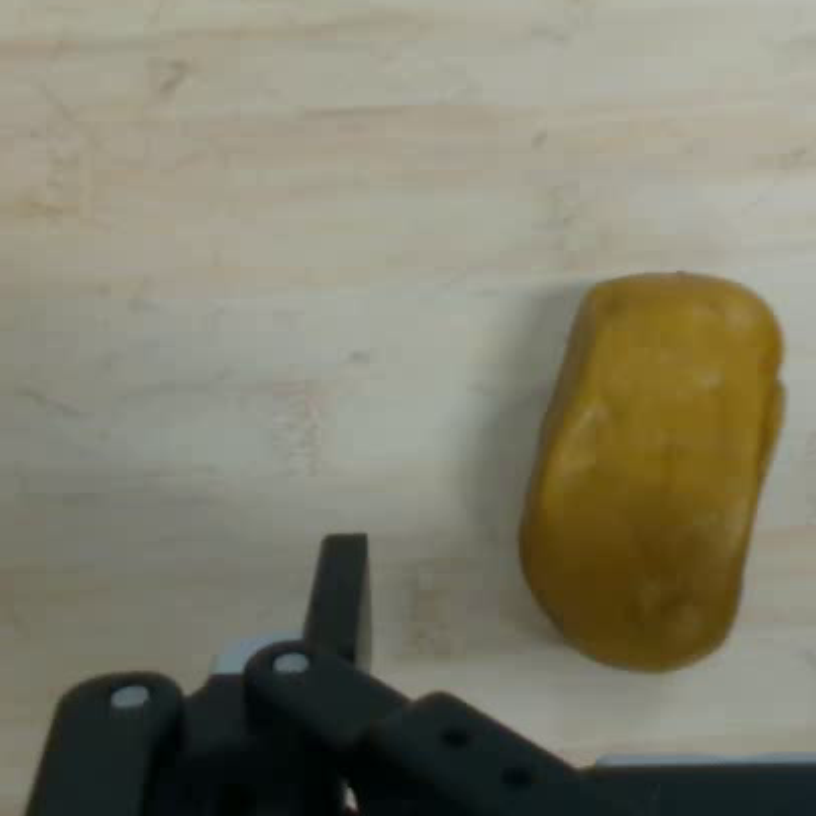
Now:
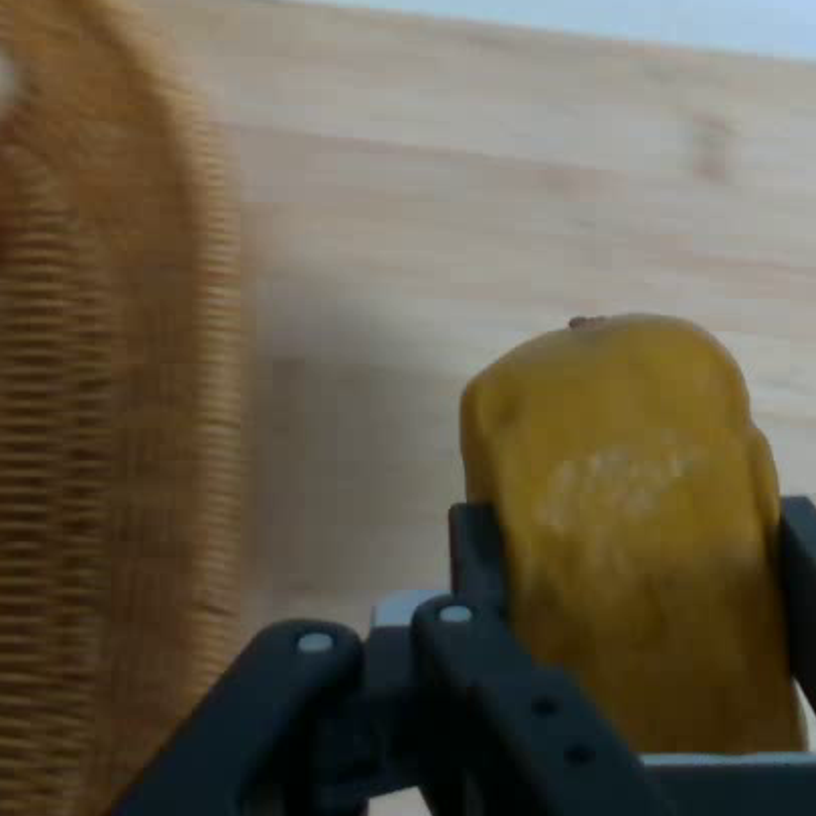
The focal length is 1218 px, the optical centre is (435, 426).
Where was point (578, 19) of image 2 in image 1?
out of view
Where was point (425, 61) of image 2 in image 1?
out of view
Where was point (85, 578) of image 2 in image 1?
out of view
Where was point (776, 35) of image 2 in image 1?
out of view
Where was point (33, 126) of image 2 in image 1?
out of view
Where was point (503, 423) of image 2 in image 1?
moved
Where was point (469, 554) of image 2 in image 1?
moved
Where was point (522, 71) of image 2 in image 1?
out of view
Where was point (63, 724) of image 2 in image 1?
out of view
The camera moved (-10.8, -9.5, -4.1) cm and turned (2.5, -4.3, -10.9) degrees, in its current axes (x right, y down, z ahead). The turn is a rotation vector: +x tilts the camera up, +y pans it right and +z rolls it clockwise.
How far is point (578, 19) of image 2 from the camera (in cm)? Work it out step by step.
Same point in image 1: out of view, so can't triangulate
Depth by eye ~ 39.0 cm
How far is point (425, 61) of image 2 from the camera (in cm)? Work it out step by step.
Same point in image 1: out of view, so can't triangulate
Depth by eye ~ 38.7 cm
